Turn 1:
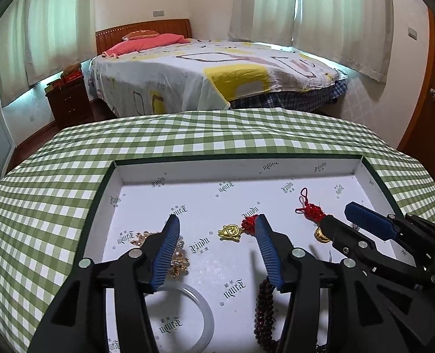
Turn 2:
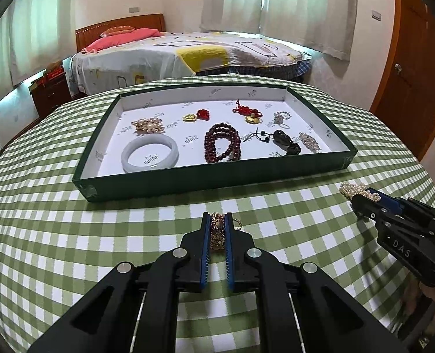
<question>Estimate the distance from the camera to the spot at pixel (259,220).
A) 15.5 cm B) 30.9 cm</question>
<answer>A</answer>
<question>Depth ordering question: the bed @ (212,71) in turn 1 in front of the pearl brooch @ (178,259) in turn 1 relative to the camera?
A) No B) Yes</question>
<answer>A</answer>
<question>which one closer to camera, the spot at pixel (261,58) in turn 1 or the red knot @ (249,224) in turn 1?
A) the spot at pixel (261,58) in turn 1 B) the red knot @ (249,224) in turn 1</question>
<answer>B</answer>
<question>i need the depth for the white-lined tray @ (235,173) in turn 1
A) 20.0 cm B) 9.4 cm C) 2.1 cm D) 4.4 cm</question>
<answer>A</answer>
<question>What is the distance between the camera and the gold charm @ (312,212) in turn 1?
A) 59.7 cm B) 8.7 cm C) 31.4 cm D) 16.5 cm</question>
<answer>D</answer>
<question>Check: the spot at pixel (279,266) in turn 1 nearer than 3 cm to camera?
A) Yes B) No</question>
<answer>B</answer>
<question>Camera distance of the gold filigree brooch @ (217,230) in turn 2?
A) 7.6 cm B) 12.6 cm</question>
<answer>B</answer>
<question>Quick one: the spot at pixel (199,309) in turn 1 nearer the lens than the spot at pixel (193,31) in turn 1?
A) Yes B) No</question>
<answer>A</answer>
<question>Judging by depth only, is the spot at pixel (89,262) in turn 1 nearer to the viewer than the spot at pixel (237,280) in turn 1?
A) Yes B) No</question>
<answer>A</answer>
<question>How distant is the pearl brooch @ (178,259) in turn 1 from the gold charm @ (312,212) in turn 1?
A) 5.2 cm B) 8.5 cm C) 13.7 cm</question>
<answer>C</answer>
